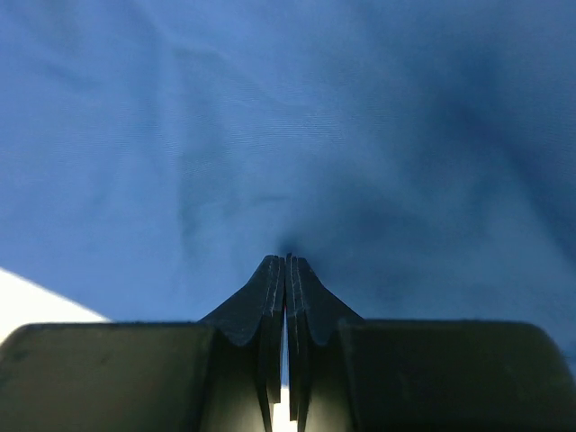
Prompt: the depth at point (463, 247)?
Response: 0.135 m.

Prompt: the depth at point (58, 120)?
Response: 0.156 m.

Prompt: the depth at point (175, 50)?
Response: 0.129 m.

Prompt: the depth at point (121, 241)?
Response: 0.180 m.

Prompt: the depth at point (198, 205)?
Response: 0.158 m.

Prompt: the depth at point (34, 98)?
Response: 0.154 m.

